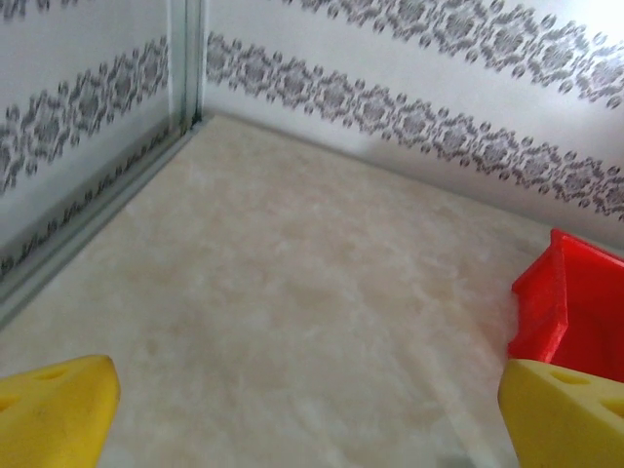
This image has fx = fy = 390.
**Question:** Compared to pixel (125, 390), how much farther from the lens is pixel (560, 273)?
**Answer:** Looks like 7.8 cm.

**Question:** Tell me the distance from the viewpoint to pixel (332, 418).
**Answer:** The camera is 29.9 cm from pixel (332, 418).

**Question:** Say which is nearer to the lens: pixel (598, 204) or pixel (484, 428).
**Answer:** I'd say pixel (484, 428).

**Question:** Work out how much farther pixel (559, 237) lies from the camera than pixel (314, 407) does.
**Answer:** Around 9.7 cm, I think.

